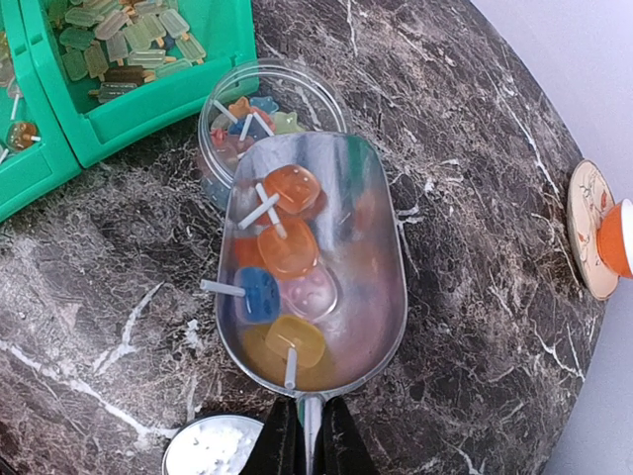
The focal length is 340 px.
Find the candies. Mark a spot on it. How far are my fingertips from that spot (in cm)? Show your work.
Where the fingertips would meet: pixel (308, 410), depth ≈ 9.4 cm
Candies: pixel (287, 247), depth ≈ 10.6 cm
Forward = object depth - fingertip depth = 10.6 - 9.4 = 1.2 cm
Right of the fingertips ≈ -0.7 cm
Down from the fingertips ≈ -4.9 cm
Distance = √(forward² + right² + down²) = √(1.2² + (-0.7)² + (-4.9)²) = 5.1 cm
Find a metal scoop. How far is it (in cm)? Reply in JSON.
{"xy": [366, 297], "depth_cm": 9.7}
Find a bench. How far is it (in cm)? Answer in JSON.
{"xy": [475, 297], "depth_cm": 27.6}
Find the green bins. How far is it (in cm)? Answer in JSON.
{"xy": [148, 104], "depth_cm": 16.4}
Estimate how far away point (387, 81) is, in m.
0.277
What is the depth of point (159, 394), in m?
0.180
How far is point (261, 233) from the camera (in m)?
0.108
